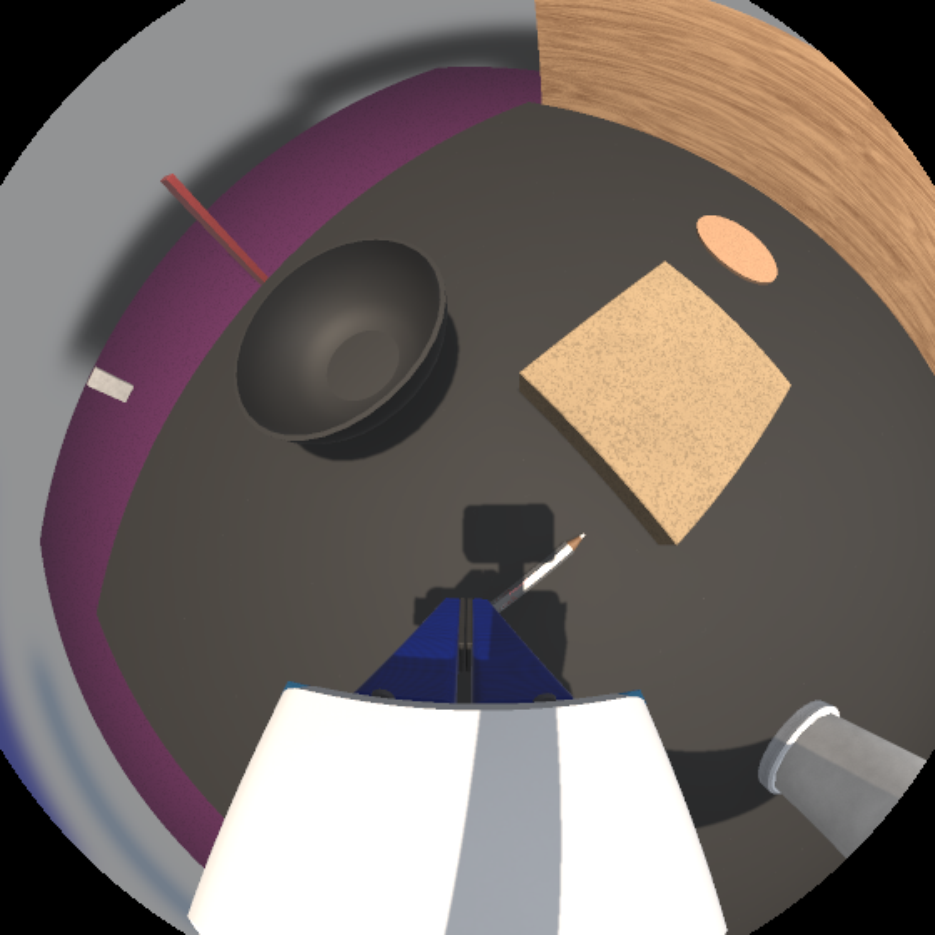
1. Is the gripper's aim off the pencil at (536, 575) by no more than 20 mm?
no
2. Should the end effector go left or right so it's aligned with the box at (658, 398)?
right
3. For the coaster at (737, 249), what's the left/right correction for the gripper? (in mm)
270 mm to the right
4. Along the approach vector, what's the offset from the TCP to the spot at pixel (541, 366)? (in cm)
10.9 cm
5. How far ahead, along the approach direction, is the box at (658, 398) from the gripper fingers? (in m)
0.090 m
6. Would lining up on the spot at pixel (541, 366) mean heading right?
yes
